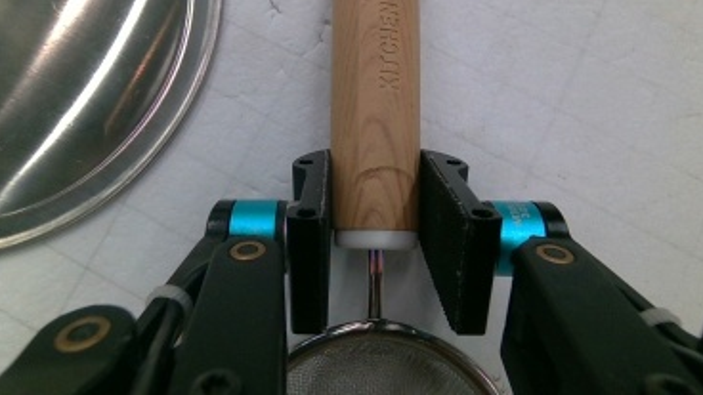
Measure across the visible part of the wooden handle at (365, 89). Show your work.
Actual size ≈ 1.9 cm
Opposite edges: (333, 89), (419, 89)
Apparent size = 419 - 333 = 86 px
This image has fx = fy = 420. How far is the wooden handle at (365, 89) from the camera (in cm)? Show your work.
Distance from the camera = focal length * actual size / apparent size = 420 * 1.9 / 86 = 9.3 cm
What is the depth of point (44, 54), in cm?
11.2
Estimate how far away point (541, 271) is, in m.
0.06
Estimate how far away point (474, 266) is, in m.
0.07
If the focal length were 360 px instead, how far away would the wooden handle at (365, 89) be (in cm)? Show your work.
Distance from the camera = focal length * actual size / apparent size = 360 * 1.9 / 86 = 8.0 cm
